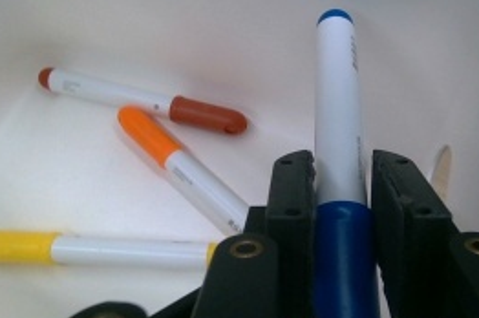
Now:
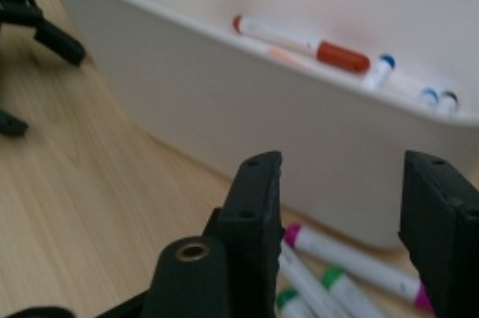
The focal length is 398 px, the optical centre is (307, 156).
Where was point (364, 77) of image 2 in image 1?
[242, 141]
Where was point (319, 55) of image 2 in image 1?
[173, 117]
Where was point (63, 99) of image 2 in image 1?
out of view
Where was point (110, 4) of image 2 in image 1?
out of view
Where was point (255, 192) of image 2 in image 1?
on the gripper
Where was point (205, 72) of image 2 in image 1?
out of view
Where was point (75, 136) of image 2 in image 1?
out of view
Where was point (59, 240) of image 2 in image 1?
out of view
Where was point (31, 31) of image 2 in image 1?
out of view
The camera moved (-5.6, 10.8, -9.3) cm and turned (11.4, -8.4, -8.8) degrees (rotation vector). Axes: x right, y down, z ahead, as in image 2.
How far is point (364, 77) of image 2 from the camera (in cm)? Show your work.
Same point in image 1: (242, 141)
Lens distortion: small
With the camera's turn undone = (242, 141) rotated by (-11.4, 8.4, 8.8) degrees = (297, 215)
Shift in y = 215 - 77 = 138 px
Pixels from centre = 215 - 156 = 59 px
Depth = (focal length * move down - pixels from centre * move ahead) / shift = (398 * 10.8 - 59 * (-9.3)) / 138 = (4298.4 - (-548.7)) / 138 = 4847.1 / 138 = 35.1 cm
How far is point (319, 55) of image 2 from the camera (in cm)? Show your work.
Same point in image 1: (173, 117)
Lens distortion: small
With the camera's turn undone = (173, 117) rotated by (-11.4, 8.4, 8.8) degrees = (237, 181)
Shift in y = 181 - 55 = 126 px
Pixels from centre = 181 - 156 = 25 px
Depth = (focal length * move down - pixels from centre * move ahead) / shift = (398 * 10.8 - 25 * (-9.3)) / 126 = (4298.4 - (-232.5)) / 126 = 4530.9 / 126 = 36.0 cm
